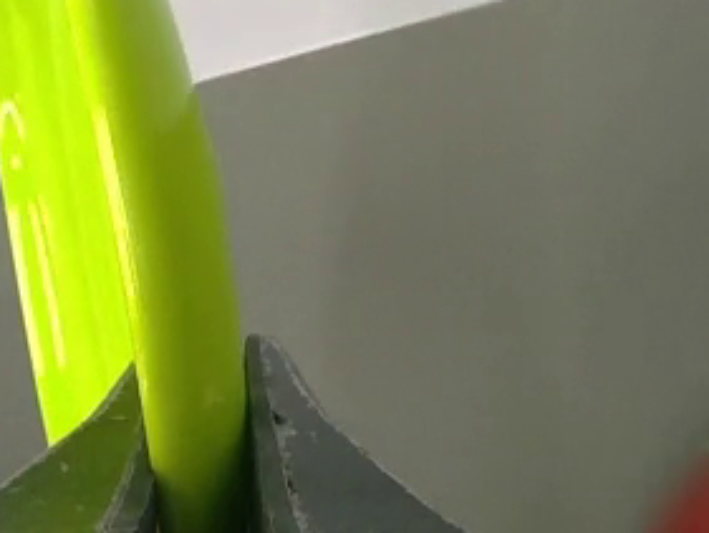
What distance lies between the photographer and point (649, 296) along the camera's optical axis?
390 millimetres

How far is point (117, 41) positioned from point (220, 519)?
0.049 m

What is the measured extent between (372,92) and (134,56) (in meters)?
0.408

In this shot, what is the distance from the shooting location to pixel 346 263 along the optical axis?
1.535ft

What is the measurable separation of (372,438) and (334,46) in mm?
213

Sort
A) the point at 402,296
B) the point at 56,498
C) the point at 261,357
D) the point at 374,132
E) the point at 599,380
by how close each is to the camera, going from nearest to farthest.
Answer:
the point at 56,498
the point at 261,357
the point at 599,380
the point at 402,296
the point at 374,132

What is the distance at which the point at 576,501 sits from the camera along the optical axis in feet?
1.233

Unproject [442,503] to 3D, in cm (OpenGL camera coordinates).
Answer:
(3.4, -9.3, -40.1)

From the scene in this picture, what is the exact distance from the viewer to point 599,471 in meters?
0.376

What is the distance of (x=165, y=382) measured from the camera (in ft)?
0.313

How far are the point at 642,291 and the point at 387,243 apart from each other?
118 millimetres

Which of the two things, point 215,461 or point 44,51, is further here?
point 44,51

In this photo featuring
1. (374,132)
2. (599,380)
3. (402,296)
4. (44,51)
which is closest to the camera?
(44,51)

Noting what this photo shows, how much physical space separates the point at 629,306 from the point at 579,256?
3.0 cm

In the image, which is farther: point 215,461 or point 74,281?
point 74,281

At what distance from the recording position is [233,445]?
3.95 inches

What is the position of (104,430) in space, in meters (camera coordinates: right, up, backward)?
(-0.026, -0.017, -0.102)

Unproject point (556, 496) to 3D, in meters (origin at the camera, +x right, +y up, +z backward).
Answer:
(0.073, -0.085, -0.380)

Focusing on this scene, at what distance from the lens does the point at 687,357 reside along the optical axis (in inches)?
14.78

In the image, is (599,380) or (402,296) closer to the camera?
(599,380)

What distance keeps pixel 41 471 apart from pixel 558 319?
1.090ft

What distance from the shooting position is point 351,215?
1.562 feet

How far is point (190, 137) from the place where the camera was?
3.90 inches
